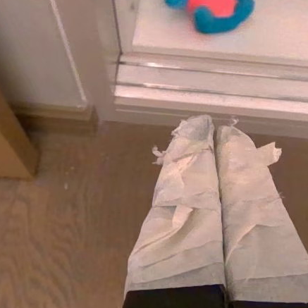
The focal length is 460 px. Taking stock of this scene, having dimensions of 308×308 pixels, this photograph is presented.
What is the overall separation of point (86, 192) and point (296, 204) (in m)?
0.35

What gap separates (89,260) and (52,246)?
2.62 inches

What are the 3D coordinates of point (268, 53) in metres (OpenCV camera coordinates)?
(0.199, -0.174, 0.789)

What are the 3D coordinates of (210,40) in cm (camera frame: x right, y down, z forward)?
(10.1, -20.0, 80.6)

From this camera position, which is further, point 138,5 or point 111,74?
point 138,5

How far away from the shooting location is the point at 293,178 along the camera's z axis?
2.562 feet

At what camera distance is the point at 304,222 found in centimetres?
74.8

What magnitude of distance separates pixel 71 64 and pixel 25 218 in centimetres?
26.9

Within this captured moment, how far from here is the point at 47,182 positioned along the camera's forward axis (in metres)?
0.79

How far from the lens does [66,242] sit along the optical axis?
74.3 cm

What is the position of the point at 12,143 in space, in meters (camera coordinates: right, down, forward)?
(-0.204, -0.015, 0.666)

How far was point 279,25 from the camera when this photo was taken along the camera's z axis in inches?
32.05

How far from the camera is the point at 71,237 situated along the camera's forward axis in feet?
2.45

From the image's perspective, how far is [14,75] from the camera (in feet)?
2.29

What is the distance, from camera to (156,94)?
776 millimetres

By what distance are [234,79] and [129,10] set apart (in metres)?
0.21

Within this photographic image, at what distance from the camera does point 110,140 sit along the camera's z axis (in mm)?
819

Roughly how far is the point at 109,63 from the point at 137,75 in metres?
0.09

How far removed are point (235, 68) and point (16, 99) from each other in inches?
14.70
